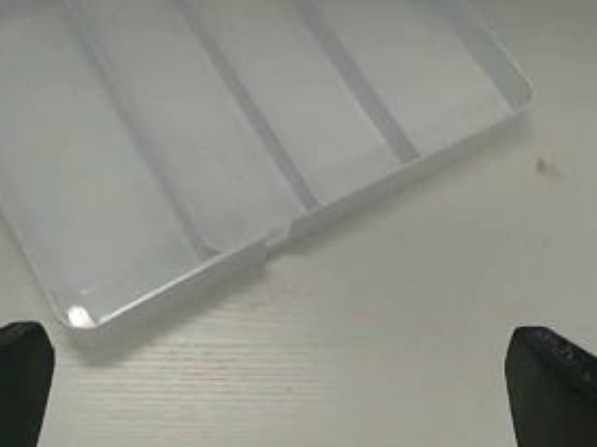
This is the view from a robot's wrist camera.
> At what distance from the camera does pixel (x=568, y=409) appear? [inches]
4.6 inches
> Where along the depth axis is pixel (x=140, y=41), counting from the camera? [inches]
24.6 inches
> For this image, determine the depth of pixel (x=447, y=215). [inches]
23.0 inches
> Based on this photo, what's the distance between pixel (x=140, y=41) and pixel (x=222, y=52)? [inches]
2.4 inches
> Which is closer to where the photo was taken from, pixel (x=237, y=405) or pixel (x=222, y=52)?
pixel (x=237, y=405)
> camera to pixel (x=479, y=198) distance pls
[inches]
23.3 inches
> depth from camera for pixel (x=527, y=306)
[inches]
22.1 inches
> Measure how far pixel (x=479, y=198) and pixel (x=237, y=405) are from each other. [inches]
8.8 inches
